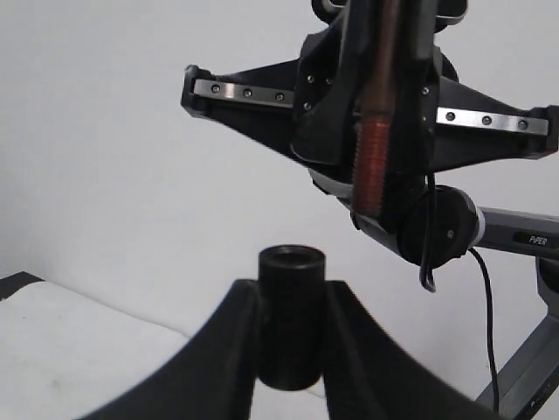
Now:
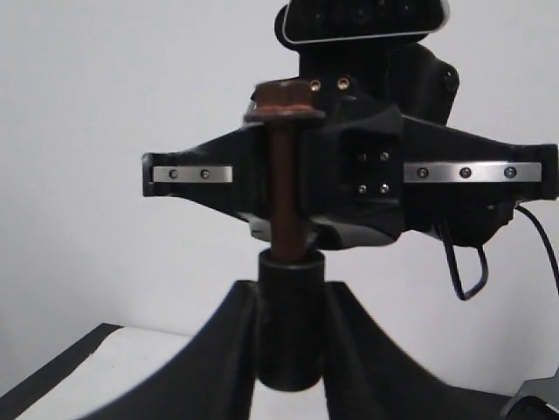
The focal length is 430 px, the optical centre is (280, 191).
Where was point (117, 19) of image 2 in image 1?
out of view
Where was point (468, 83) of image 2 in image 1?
hidden
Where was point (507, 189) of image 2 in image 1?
moved
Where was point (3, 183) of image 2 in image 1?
out of view
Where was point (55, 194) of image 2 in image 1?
[11, 126]
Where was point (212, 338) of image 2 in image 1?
on the gripper
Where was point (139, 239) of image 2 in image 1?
[87, 195]
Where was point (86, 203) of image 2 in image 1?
[41, 144]
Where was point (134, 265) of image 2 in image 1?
[73, 220]
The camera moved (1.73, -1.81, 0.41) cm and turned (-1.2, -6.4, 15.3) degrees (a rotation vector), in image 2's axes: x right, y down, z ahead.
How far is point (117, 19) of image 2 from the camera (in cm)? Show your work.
Match in image 1: out of view, so can't triangulate
Depth by eye ≈ 67.5 cm
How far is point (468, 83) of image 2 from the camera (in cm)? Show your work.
Match in image 1: hidden, so can't triangulate
Depth by eye ≈ 57.3 cm
